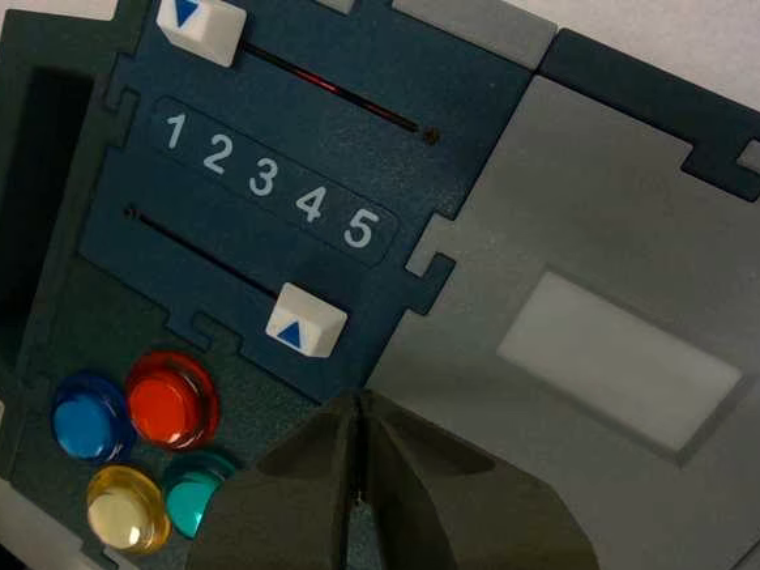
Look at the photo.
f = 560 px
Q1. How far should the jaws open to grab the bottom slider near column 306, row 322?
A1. 19 mm

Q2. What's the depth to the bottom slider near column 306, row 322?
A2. 139 mm

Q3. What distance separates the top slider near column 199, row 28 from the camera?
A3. 130 mm

